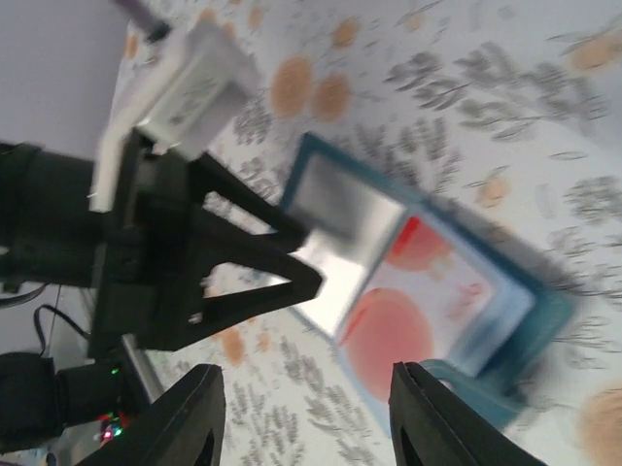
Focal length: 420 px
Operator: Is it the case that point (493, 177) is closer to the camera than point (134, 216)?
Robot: no
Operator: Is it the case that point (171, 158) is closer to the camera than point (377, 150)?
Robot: yes
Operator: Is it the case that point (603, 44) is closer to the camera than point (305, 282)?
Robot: yes
